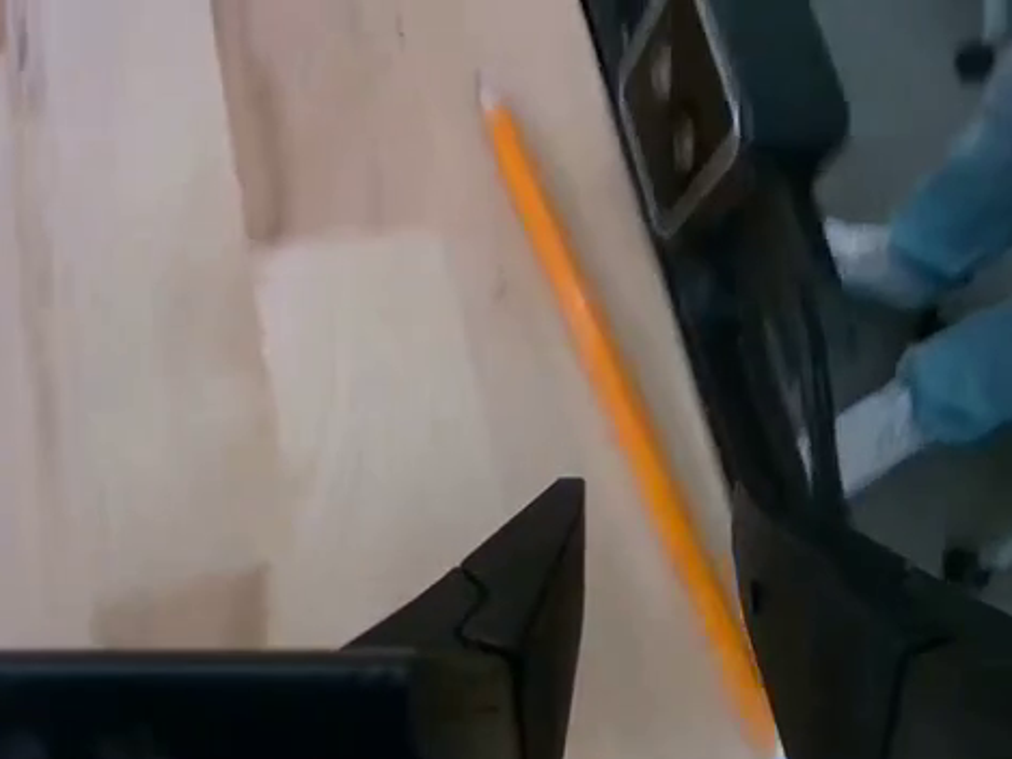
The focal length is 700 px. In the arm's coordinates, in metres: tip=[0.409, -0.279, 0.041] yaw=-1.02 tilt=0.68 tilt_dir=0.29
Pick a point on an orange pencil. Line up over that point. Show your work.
Orange pencil: at (613, 408)
Where the gripper would land: (607, 543)
Gap right in the image: about 0.001 m
Gap up in the image: about 0.031 m
Image right, in the arm's axes = (cos(yaw), sin(yaw)) = (cos(-1.02), sin(-1.02)) = (0.523, -0.852)
Image up, in the arm's axes = (-sin(yaw), cos(yaw)) = (0.852, 0.523)
Move = gap right * image right + gap up * image up = 0.001 * (0.523, -0.852) + 0.031 * (0.852, 0.523) = (0.027, 0.015) m
Target = tip + move = (0.409, -0.279) + (0.027, 0.015) = (0.436, -0.264) m
Length of the move = sqrt(0.027^2 + 0.015^2) = 0.031 m
Lined up to begin with (within 0.02 m)? 0.031 >= 0.02, so no
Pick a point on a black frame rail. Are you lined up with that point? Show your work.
Black frame rail: at (721, 192)
Where the gripper would land: (607, 543)
Gap right in the image: about 0.017 m
Gap up in the image: about 0.068 m
Image right, in the arm's axes = (cos(yaw), sin(yaw)) = (cos(-1.02), sin(-1.02)) = (0.523, -0.852)
Image up, in the arm's axes = (-sin(yaw), cos(yaw)) = (0.852, 0.523)
Move = gap right * image right + gap up * image up = 0.017 * (0.523, -0.852) + 0.068 * (0.852, 0.523) = (0.067, 0.021) m
Target = tip + move = (0.409, -0.279) + (0.067, 0.021) = (0.476, -0.258) m
Length of the move = sqrt(0.067^2 + 0.021^2) = 0.070 m
Lined up (within 0.02 m)? 0.070 >= 0.02, so no
